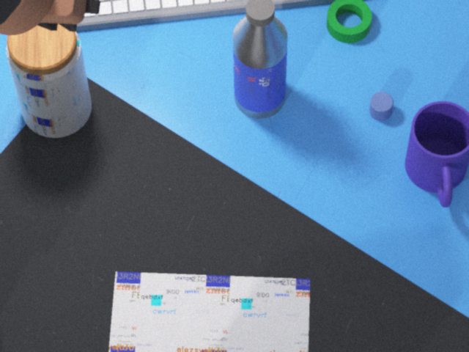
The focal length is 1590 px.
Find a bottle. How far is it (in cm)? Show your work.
Position in the image: (259, 61)
Edge pixels: (233, 59), (286, 59)
Size in the image = 286 - 233 = 53 px
Physical size ≈ 5.8 cm
Distance = focal length × physical size / size in the image = 1590 × 5.8 / 53 = 174.0 cm
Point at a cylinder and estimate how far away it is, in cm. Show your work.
Position in the image: (381, 106)
Edge pixels: (379, 120), (383, 92)
Size in the image = √((383 - 379)² + (120 - 92)²) = 28 px
Physical size ≈ 3.2 cm
Distance = focal length × physical size / size in the image = 1590 × 3.2 / 28 = 181.7 cm
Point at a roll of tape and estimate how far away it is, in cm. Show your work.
Position in the image: (349, 32)
Edge pixels: (327, 21), (371, 21)
Size in the image = 371 - 327 = 44 px
Physical size ≈ 5.1 cm
Distance = focal length × physical size / size in the image = 1590 × 5.1 / 44 = 184.3 cm
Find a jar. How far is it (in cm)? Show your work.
Position in the image: (50, 80)
Edge pixels: (14, 87), (86, 74)
Size in the image = √((86 - 14)² + (87 - 74)²) = 73 px
Physical size ≈ 7.8 cm
Distance = focal length × physical size / size in the image = 1590 × 7.8 / 73 = 169.9 cm
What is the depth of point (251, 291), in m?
1.701
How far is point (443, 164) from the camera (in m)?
1.688
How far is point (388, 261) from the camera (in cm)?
171.6
